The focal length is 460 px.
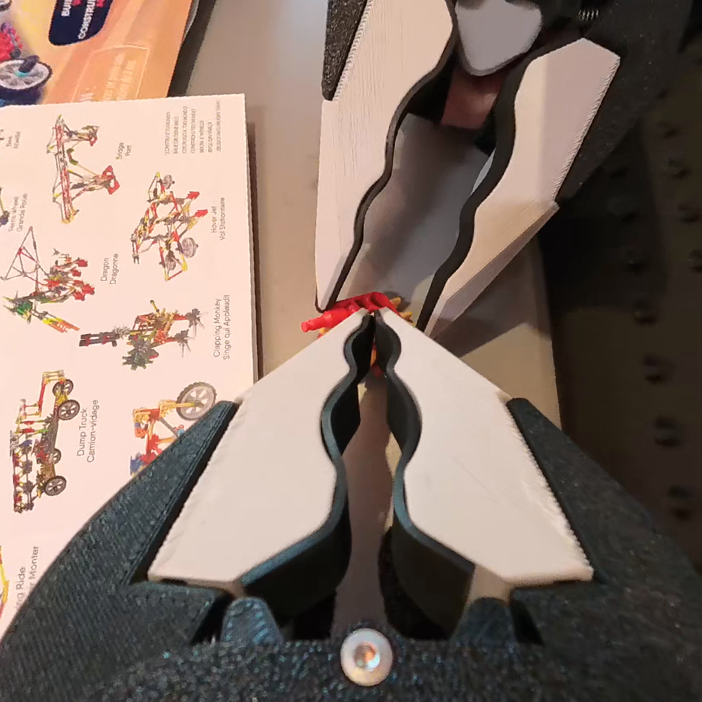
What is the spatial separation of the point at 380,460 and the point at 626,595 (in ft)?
0.371

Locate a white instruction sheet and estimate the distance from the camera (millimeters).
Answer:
(66,290), 190 millimeters

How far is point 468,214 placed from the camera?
0.148 m

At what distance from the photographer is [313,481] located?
7.7cm

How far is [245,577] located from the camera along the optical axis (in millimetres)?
63

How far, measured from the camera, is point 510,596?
5.9cm

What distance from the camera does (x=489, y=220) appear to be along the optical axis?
0.142 metres

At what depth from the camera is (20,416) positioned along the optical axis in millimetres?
173

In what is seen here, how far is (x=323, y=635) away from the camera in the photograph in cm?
14.9

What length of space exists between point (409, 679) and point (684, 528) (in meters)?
0.127

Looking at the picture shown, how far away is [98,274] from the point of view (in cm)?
19.2

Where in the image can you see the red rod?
[333,319]

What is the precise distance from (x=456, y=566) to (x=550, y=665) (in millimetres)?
18

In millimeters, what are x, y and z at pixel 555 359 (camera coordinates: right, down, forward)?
(81, 3, 174)

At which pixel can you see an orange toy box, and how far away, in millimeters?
[66,17], 264 millimeters

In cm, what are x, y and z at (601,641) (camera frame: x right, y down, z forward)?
(3.1, 3.6, 5.3)
